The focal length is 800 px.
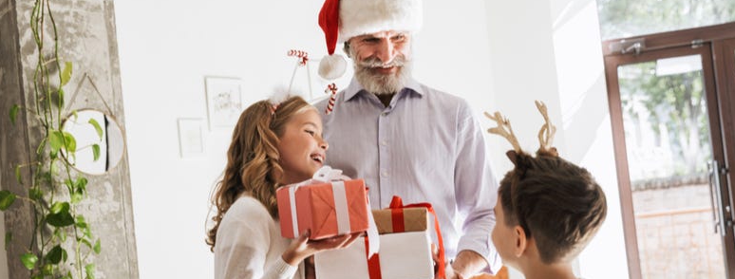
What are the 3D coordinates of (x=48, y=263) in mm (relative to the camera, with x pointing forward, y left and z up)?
(2623, 1042, -405)

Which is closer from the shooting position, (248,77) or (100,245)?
(100,245)

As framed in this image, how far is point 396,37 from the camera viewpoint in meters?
2.31

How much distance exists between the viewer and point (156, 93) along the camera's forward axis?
134 inches

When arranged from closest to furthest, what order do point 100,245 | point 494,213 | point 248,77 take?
point 494,213 → point 100,245 → point 248,77

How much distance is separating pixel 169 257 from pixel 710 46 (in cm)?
375

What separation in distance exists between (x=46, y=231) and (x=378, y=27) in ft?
4.29

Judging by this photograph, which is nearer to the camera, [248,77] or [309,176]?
[309,176]

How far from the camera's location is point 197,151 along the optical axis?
3.55 metres

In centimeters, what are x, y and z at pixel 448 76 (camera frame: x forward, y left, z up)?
(499, -50, 39)

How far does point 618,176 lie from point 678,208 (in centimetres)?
44

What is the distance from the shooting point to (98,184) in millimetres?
2774

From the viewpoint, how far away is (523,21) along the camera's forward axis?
516cm

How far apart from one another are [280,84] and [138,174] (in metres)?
1.41

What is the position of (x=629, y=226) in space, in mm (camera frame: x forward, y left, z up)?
(5372, -1753, -582)

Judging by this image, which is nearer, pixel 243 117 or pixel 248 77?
pixel 243 117

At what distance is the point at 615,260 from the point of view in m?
5.19

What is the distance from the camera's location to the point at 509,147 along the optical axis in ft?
17.4

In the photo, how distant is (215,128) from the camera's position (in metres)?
3.66

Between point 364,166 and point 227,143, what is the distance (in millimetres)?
1595

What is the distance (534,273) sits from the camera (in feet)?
6.32

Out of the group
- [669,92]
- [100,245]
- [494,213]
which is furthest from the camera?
[669,92]

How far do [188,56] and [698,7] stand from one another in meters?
3.45
